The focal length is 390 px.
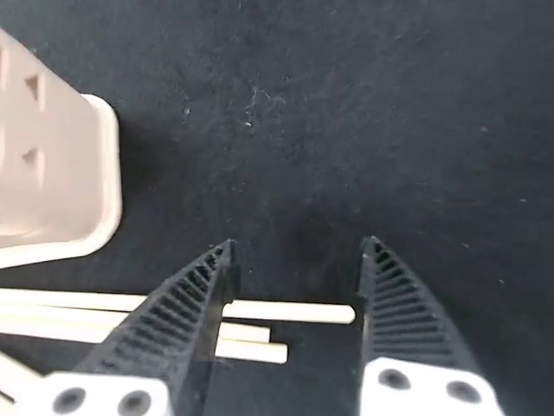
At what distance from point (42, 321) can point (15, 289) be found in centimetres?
2.1

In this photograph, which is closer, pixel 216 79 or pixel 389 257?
pixel 389 257

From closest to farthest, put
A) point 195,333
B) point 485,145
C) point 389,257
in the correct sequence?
point 195,333, point 389,257, point 485,145

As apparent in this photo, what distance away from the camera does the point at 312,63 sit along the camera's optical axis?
6.26 inches

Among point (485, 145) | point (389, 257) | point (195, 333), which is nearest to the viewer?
point (195, 333)

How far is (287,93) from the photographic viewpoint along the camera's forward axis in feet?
0.520

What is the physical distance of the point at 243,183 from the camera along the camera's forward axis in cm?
15.5

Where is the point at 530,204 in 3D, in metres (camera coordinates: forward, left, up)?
(0.134, -0.087, -0.001)

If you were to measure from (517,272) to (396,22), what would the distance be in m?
0.102

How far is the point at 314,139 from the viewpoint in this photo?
153 millimetres

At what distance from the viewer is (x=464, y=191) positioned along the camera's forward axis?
138 millimetres

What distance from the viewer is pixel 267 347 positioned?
0.141 metres

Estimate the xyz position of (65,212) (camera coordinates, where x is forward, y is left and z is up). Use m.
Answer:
(0.139, 0.073, -0.004)

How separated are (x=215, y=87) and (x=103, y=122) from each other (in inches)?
1.93

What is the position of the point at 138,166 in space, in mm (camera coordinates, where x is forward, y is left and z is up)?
(167, 56, 15)

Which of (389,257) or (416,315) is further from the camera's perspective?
(389,257)

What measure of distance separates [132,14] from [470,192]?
164 mm

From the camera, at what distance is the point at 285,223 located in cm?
14.9

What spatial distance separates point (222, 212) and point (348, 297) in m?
0.057

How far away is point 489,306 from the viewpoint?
13.0 cm

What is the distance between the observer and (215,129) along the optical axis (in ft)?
0.531

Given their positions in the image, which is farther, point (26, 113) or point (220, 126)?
point (220, 126)

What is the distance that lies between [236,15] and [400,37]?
70 mm
